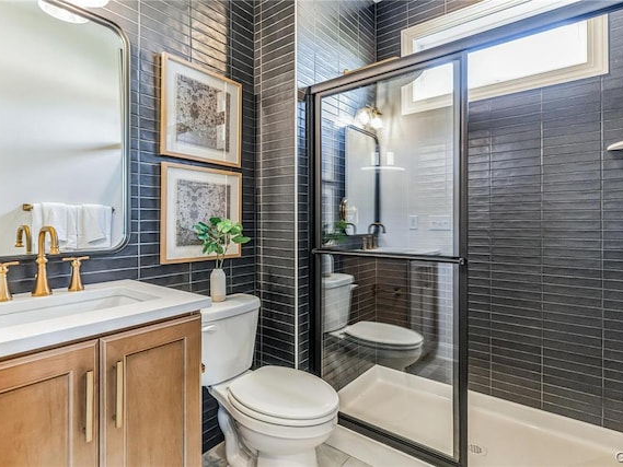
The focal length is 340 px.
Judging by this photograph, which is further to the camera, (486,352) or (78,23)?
(486,352)

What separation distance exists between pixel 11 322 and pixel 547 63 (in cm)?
265

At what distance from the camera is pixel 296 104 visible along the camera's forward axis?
71.1 inches

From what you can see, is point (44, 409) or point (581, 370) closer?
point (44, 409)

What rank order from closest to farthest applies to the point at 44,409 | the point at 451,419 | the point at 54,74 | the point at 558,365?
the point at 44,409 → the point at 54,74 → the point at 451,419 → the point at 558,365

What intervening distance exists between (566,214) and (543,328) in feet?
2.08

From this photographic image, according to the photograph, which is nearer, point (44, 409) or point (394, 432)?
point (44, 409)

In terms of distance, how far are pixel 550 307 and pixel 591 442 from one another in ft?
2.24

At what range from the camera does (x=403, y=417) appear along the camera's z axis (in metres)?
1.85

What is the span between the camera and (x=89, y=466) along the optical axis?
2.84ft

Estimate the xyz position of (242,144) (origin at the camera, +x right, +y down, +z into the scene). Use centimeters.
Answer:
(-38, -49, 189)

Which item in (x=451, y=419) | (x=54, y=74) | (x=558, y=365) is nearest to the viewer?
(x=54, y=74)

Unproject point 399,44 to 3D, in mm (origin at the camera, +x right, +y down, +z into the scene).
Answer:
(610, -1324, 2420)

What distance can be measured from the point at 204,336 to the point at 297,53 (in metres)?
1.47

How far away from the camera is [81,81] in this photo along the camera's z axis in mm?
1302

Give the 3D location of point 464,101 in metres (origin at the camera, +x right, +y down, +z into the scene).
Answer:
(0.64, -0.55, 1.45)

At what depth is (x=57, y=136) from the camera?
49.1 inches

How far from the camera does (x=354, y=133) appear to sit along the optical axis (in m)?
2.01

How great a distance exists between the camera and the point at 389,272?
6.59 feet

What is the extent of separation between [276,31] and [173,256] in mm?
1314

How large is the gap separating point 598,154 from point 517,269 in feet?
2.29

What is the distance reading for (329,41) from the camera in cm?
203

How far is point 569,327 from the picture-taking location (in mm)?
1860
